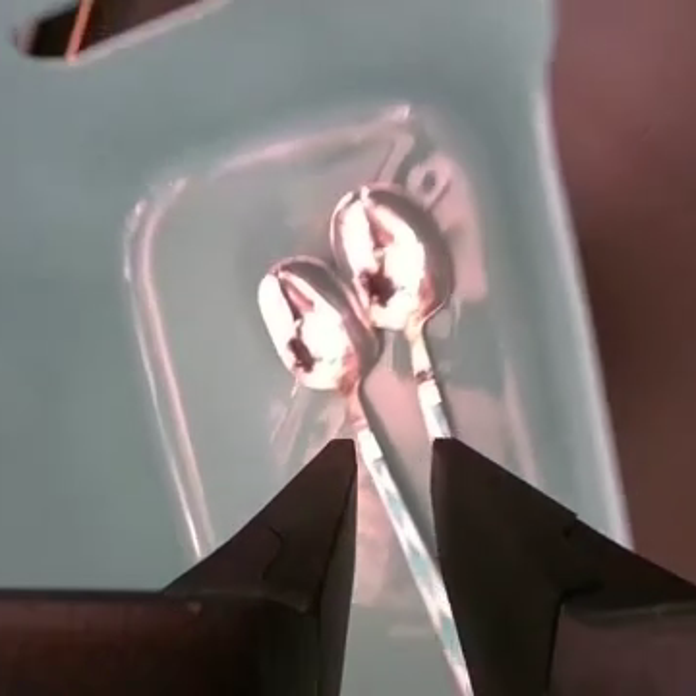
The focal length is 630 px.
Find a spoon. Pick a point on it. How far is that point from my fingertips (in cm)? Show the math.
Where the fingertips would meet: pixel (390, 463), depth: about 11.0 cm
Spoon: pixel (389, 248), depth: about 20.1 cm
Ahead = object depth - fingertip depth = 20.1 - 11.0 = 9.1 cm
Right of the fingertips: about 0.8 cm
Down from the fingertips: about -5.3 cm
Total distance = sqrt(ahead^2 + right^2 + down^2) = sqrt(9.1^2 + 0.8^2 + (-5.3)^2) = 10.6 cm
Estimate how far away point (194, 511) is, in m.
0.25
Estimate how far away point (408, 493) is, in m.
0.23
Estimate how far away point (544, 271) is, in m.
0.21
